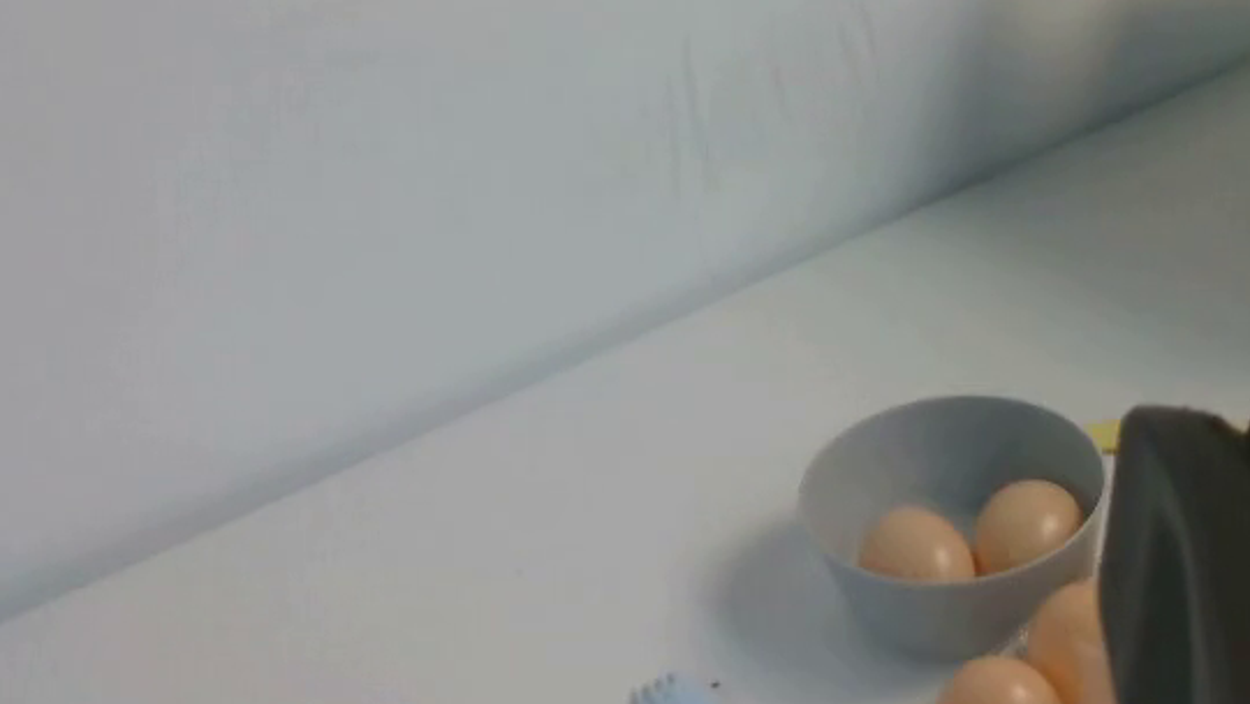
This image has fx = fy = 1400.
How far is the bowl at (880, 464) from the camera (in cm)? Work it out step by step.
Physical size ~ 11.5 cm
Edges: (835, 586), (1094, 446)
Size in pixels = sqrt((1094 - 835)**2 + (586 - 446)**2) = 294 px
Distance = focal length * physical size / size in pixels = 1400 * 11.5 / 294 = 54.8 cm
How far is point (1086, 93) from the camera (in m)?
0.935
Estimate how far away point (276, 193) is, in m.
0.667
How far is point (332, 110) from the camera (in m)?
0.666
